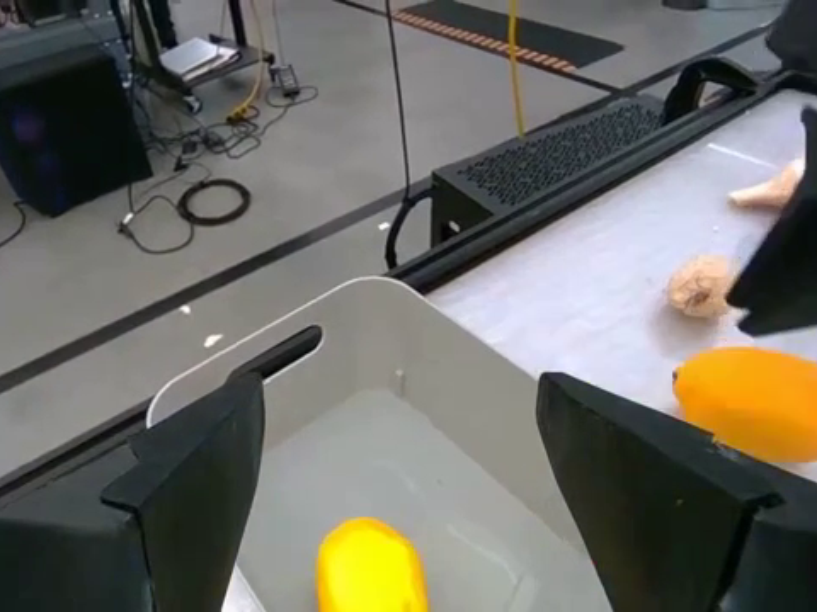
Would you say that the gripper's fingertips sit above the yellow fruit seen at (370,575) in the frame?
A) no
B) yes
B
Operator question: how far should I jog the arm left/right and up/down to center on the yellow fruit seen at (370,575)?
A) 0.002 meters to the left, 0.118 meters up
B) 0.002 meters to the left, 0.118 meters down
B
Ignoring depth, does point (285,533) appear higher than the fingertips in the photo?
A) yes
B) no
B
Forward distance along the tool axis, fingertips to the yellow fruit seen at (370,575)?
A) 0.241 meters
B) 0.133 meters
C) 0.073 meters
C
